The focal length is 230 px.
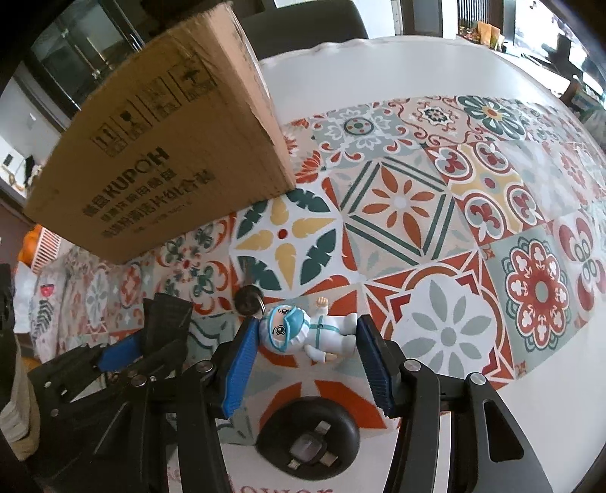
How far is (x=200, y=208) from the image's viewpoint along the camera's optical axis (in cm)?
17.7

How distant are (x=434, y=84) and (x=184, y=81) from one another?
12.00 inches

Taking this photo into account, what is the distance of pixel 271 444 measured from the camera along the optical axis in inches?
3.89

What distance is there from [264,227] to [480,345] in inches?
7.09

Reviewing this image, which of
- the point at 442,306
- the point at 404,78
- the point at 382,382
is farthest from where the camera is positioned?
the point at 404,78

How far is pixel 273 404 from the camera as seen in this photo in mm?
131

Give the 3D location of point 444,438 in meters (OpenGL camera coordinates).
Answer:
(0.087, -0.112, -0.095)

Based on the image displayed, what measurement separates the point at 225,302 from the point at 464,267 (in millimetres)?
174

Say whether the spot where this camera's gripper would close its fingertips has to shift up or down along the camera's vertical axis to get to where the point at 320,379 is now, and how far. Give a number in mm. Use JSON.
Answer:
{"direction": "down", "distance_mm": 36}

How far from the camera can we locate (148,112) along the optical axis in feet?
0.28

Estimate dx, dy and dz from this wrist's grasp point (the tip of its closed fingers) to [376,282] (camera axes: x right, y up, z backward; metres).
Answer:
(0.044, 0.023, -0.016)

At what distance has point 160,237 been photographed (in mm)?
195

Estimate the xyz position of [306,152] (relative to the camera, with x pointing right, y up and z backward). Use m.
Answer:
(0.000, 0.102, -0.203)

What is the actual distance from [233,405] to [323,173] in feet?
0.58

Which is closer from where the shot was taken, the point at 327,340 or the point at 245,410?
the point at 327,340

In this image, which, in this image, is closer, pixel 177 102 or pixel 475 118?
pixel 177 102

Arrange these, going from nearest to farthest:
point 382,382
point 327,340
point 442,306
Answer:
point 382,382 → point 327,340 → point 442,306

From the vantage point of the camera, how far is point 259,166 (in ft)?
0.50

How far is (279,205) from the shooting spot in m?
0.19

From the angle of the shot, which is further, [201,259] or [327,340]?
[201,259]

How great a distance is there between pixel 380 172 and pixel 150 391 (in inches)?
7.96

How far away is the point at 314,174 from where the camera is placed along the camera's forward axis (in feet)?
0.62

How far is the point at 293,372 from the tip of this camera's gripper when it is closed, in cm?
3.6

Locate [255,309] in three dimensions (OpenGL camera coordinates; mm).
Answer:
(-34, -33, -153)

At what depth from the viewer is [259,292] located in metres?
0.16

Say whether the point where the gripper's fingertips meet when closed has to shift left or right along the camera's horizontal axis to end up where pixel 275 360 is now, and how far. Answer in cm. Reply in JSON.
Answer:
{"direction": "left", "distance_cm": 2.1}

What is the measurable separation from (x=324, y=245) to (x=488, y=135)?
0.22 meters
